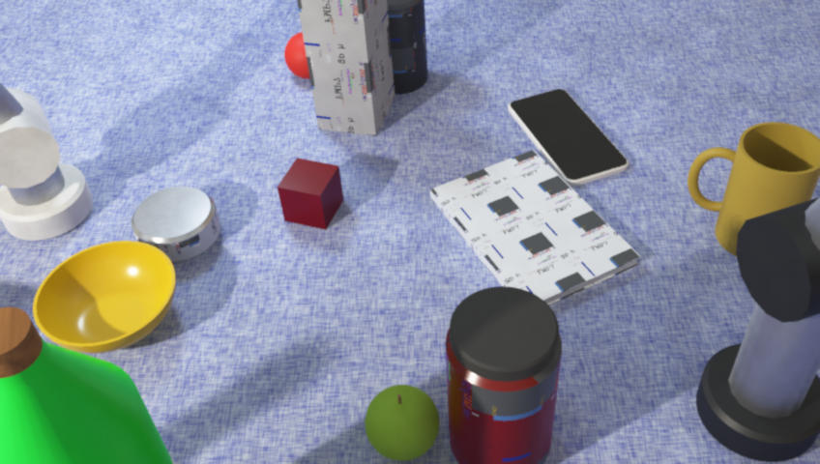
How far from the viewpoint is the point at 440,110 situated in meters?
1.010

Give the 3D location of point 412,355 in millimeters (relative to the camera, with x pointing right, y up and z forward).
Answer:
(2, -110, 755)

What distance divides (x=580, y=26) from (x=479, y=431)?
685mm

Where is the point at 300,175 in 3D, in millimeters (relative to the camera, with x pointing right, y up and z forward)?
(-113, 58, 865)

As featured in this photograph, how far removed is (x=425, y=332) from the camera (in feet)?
2.535

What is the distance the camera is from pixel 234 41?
1.147 m

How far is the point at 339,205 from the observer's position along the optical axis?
0.899 metres

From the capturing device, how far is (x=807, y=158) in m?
0.780

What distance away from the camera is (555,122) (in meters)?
0.969

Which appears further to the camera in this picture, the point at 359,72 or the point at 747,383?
the point at 359,72

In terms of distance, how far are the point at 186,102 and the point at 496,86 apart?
386 millimetres

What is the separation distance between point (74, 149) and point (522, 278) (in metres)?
0.558

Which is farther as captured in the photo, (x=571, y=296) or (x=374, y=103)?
(x=374, y=103)

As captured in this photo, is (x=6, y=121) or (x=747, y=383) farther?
(x=6, y=121)

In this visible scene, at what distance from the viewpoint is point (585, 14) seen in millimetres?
1146

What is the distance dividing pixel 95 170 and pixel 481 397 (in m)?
0.591

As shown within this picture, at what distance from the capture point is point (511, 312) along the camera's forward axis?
0.591 meters
